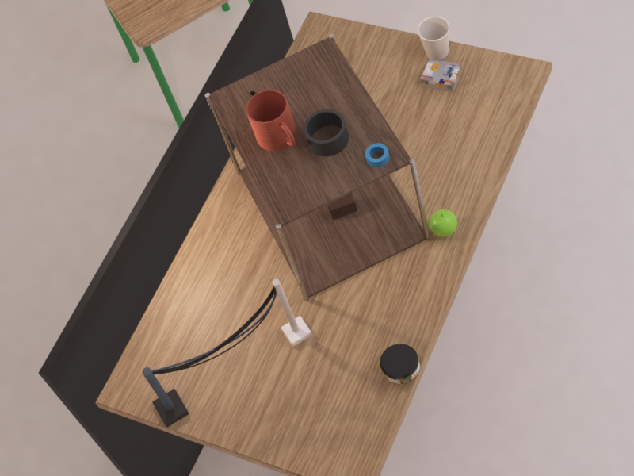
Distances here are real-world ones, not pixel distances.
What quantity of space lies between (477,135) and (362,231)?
14.93 inches

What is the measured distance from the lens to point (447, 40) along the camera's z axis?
318.0cm

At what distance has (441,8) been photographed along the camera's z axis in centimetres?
446.0

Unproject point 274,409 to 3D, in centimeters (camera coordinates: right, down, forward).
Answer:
(-9.3, 37.8, 279.3)

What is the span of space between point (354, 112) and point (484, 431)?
1208mm

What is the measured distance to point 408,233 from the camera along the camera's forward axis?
2.964 m

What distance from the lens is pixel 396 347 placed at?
278.0 cm

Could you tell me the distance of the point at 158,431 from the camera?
3.421 m

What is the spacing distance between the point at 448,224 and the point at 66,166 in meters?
1.899

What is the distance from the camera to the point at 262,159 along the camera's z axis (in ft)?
9.094

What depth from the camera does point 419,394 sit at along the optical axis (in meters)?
3.686

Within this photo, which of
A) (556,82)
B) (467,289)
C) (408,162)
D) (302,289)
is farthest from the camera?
(556,82)

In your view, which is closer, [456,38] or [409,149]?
[409,149]

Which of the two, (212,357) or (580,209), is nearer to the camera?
(212,357)

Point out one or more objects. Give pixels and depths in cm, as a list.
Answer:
- block (342, 206): 299.1 cm

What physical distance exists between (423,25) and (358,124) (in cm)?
54.5

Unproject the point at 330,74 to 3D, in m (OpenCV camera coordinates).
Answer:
(0.030, -0.368, 2.865)

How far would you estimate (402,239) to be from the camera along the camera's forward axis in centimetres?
295.7
